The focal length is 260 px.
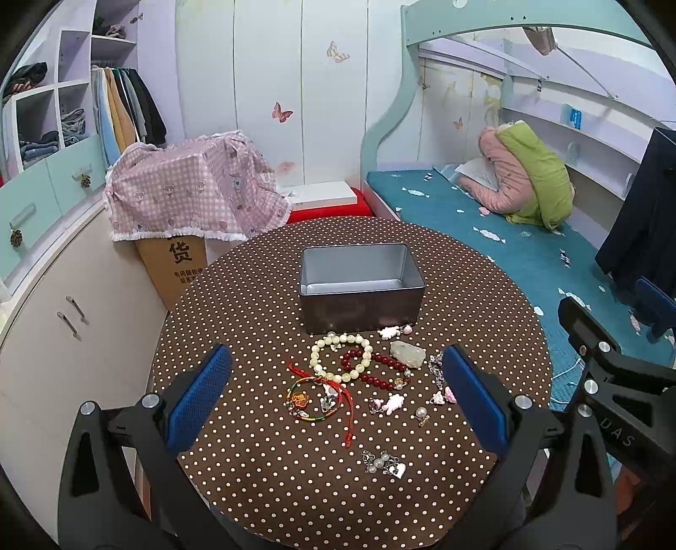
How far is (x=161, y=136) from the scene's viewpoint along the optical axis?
103.8 cm

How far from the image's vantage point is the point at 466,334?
0.30 meters

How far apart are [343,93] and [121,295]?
1.57 meters

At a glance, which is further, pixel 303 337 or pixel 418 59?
pixel 418 59

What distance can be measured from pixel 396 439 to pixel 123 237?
1.10 meters

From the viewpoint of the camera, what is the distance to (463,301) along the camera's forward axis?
350 mm

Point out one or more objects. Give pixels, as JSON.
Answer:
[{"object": "tin box", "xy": [361, 288]}]

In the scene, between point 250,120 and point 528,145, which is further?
point 250,120

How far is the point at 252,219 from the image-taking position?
129.9 cm

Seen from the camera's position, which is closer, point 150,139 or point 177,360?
point 177,360

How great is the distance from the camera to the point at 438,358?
0.899 ft

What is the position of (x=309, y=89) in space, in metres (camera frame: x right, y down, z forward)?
(-0.165, -1.080, 1.238)

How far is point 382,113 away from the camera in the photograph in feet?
4.62

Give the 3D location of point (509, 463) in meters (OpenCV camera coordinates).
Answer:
(0.042, 0.046, 0.039)

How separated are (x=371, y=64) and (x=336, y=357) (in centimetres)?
164.2

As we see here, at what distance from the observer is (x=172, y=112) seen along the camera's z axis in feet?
3.45

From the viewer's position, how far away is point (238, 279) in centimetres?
39.9

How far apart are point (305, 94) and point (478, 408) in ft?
5.36
